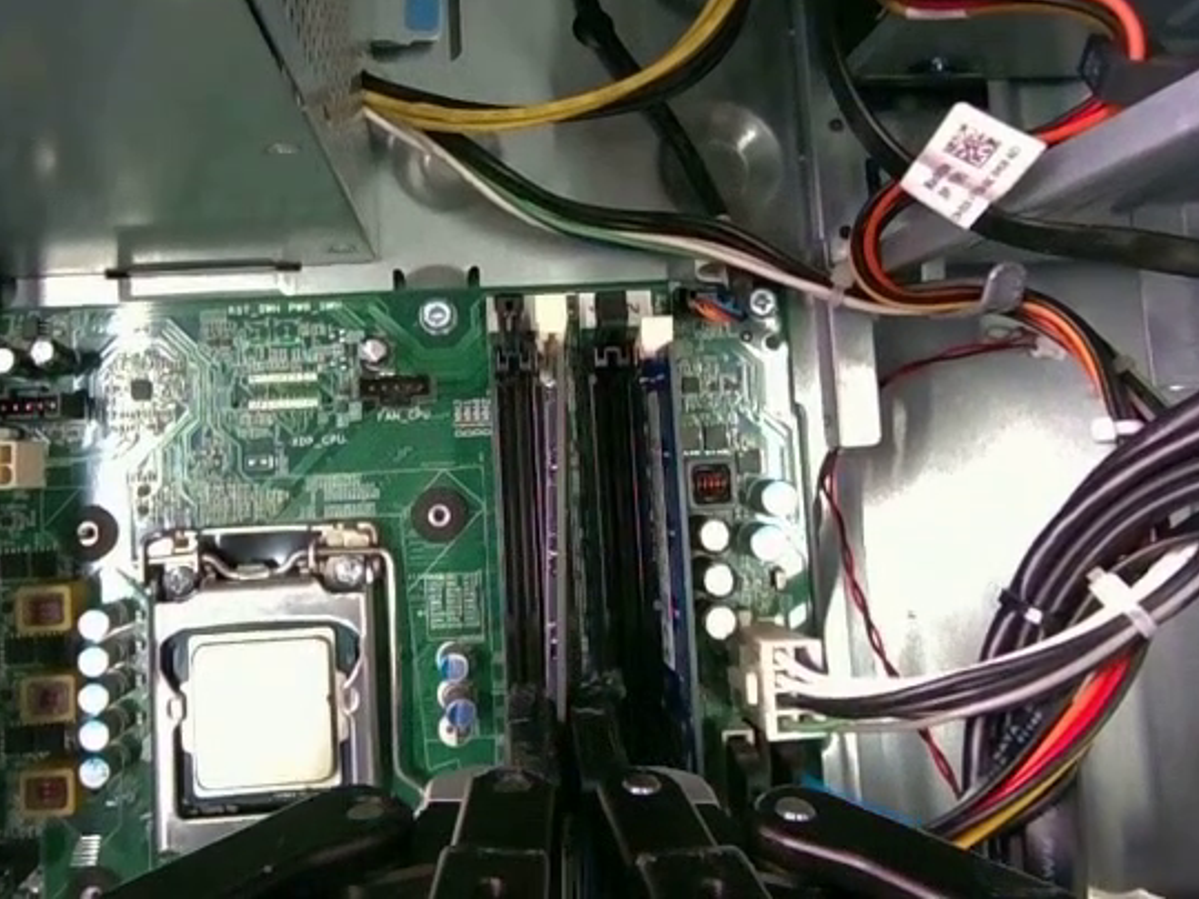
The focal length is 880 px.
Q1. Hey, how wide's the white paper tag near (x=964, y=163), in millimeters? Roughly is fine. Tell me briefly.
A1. 13 mm

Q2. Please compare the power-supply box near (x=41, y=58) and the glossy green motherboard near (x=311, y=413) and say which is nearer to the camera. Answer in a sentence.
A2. That's the power-supply box.

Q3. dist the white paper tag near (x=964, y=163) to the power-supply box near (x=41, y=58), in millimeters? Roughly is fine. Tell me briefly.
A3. Around 123 mm.

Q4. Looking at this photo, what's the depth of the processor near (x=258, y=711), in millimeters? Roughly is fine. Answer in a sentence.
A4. It's about 181 mm away.

